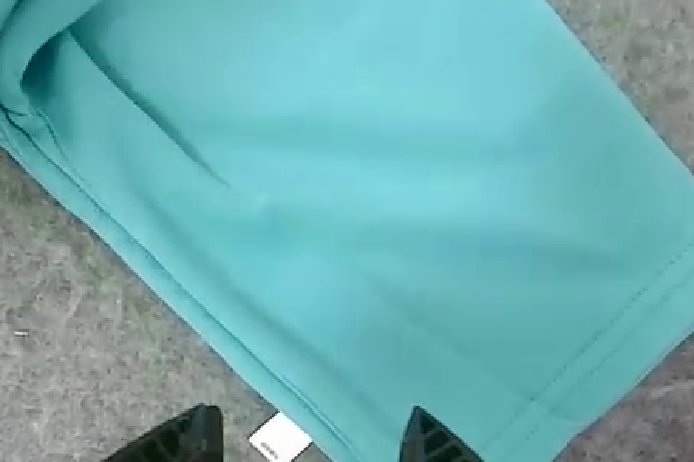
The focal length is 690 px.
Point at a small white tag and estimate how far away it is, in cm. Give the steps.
Location: (280, 442)
Endpoints: (264, 425), (296, 456)
Size in the image = √((296 - 264)² + (456 - 425)²) = 45 px
Real size ≈ 1.4 cm
Depth = focal length · real size / size in the image = 690 · 1.4 / 45 = 21.5 cm
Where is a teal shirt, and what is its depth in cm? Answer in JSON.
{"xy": [382, 175], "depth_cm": 21.1}
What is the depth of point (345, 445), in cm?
22.1
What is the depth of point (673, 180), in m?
0.223
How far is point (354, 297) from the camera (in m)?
0.215
